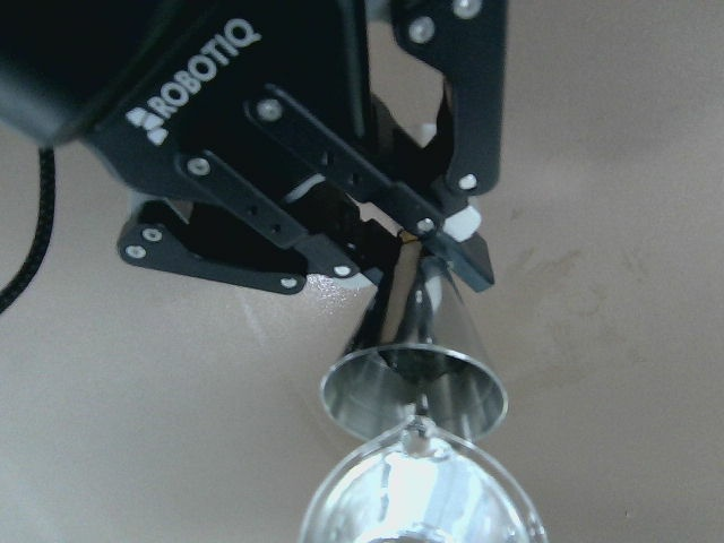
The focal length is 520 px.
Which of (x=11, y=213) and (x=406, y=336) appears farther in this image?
(x=11, y=213)

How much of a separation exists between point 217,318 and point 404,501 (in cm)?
27.5

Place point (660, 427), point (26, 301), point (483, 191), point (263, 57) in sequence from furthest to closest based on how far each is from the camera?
point (26, 301) > point (660, 427) > point (483, 191) > point (263, 57)

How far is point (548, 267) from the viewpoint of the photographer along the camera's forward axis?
0.307 m

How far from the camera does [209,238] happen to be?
154mm

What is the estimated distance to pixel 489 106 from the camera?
11.2 cm

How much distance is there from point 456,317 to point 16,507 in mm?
576

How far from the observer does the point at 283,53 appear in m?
0.103

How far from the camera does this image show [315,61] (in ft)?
0.343

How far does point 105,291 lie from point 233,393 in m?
0.121

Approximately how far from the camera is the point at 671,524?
35.6 cm

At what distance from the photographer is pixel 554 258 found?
30.4 centimetres

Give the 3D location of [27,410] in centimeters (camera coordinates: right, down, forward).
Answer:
(-29.5, 12.3, 45.8)

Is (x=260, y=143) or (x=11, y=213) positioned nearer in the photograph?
(x=260, y=143)

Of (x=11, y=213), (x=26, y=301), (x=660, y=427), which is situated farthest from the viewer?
(x=26, y=301)

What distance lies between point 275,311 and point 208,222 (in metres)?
0.210

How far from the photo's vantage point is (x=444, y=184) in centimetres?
13.2

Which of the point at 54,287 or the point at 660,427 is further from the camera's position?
the point at 54,287

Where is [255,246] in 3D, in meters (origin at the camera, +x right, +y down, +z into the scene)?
(-0.033, -0.007, 0.158)

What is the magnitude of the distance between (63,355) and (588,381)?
0.395 metres

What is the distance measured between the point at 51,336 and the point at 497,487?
40.5cm

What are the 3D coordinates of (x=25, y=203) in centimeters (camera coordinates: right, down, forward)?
(-24.1, -4.8, 37.2)

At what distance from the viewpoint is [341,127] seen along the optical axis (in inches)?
4.55
